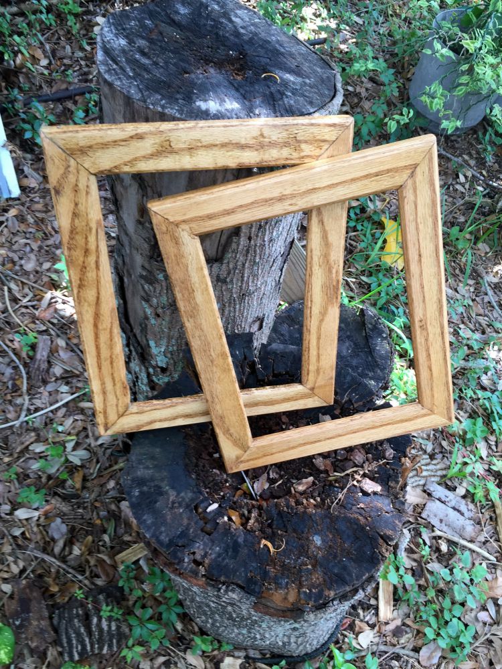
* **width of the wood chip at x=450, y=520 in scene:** 0.033 m.
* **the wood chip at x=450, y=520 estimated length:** 0.085 m.
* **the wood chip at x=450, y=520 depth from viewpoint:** 1.043 m.
